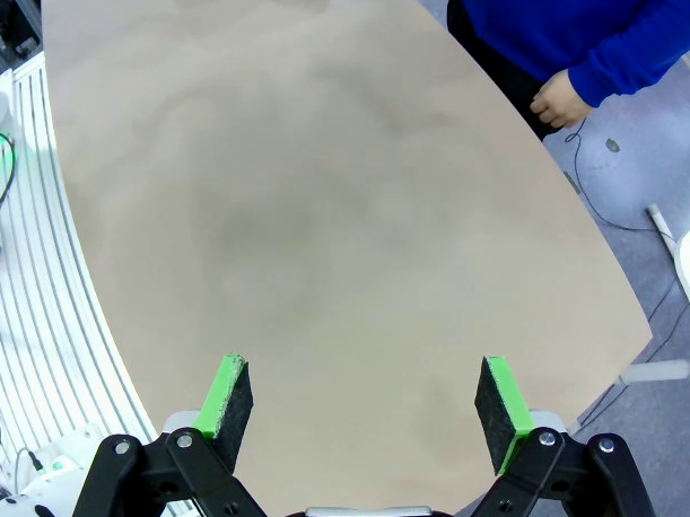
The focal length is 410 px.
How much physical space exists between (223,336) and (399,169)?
0.920 ft

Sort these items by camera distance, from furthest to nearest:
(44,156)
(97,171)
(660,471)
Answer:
(660,471), (44,156), (97,171)

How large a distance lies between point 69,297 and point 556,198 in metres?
0.739

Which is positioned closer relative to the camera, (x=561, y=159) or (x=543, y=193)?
(x=543, y=193)

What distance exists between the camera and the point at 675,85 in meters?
1.878

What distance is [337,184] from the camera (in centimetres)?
47.1

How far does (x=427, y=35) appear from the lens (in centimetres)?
55.5

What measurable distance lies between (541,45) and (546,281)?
431 millimetres

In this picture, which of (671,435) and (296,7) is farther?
(671,435)

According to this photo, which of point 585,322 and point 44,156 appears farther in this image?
point 44,156

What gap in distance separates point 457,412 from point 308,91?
17.02 inches

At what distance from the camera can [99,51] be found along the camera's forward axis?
511mm

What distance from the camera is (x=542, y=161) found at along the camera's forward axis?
0.507 meters

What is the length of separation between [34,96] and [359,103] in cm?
72.3

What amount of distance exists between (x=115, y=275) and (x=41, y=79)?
0.632m

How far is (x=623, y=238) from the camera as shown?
1509 millimetres

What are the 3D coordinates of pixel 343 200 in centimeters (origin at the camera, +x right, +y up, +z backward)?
(-0.1, 6.7, -46.6)

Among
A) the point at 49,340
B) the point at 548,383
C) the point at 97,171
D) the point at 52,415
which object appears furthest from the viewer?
the point at 49,340

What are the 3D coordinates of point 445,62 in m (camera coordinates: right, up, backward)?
(0.147, 0.289, -0.541)

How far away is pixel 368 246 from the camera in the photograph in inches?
17.83

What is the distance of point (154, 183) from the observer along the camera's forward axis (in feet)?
1.491

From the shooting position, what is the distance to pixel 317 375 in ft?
1.347

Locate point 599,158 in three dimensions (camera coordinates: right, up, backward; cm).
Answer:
(118.2, 47.2, -160.6)
